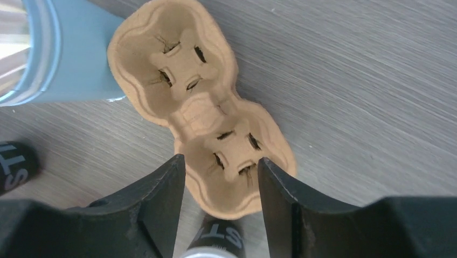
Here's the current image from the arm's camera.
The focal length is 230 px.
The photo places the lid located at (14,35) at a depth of 131 millimeters.
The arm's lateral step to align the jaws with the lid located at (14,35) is 116 millimeters to the left.
